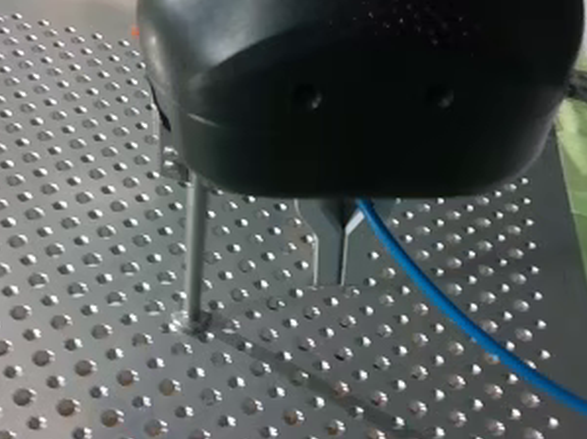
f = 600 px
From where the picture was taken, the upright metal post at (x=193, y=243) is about 10.1 inches away.
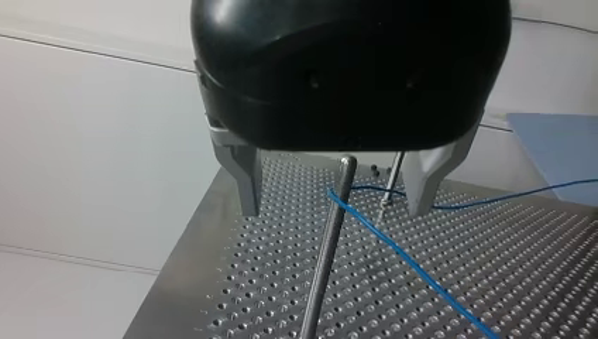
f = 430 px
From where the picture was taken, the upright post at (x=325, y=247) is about 11.6 inches away.
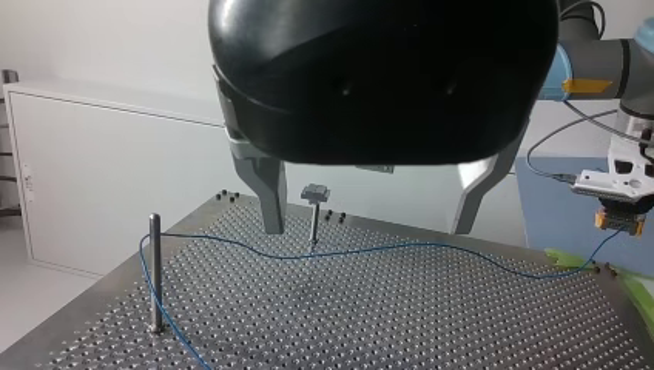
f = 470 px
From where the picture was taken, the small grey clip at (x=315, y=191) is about 30.9 inches away.
